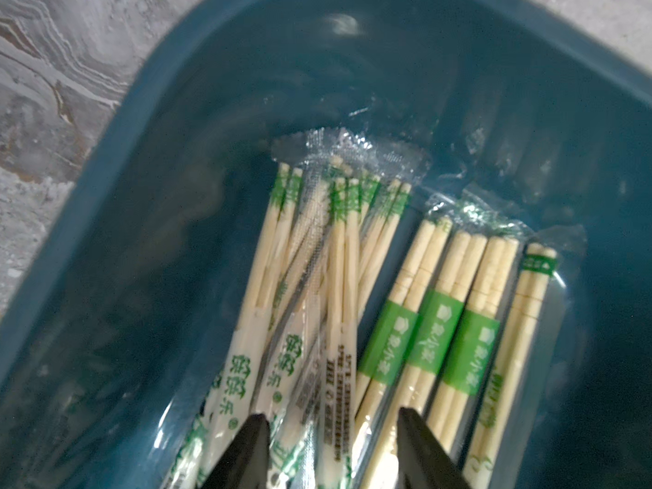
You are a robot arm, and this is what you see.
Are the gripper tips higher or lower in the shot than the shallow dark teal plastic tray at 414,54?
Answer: Lower.
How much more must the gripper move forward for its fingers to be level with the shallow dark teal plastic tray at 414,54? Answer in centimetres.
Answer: ~2.1 cm.
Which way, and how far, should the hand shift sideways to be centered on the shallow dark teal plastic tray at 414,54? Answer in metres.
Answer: Right 0.019 m.
